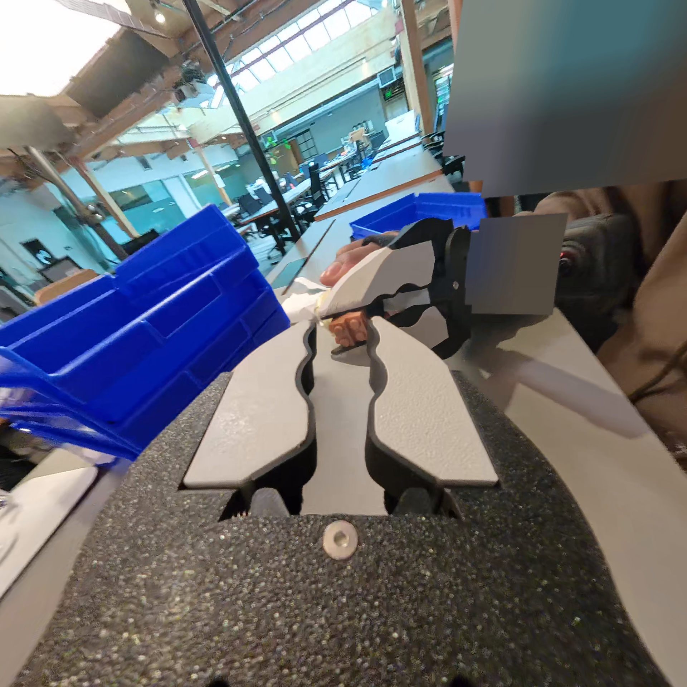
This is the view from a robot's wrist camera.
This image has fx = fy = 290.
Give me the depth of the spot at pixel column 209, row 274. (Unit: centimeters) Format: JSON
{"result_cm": 26.5}
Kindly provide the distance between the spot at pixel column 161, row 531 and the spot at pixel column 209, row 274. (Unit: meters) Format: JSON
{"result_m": 0.249}
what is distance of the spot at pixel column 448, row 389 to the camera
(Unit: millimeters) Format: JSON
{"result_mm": 87}
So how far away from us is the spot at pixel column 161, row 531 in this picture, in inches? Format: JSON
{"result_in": 2.1}
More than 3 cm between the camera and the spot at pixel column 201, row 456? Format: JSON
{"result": true}
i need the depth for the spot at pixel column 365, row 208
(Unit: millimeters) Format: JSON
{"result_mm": 1532}
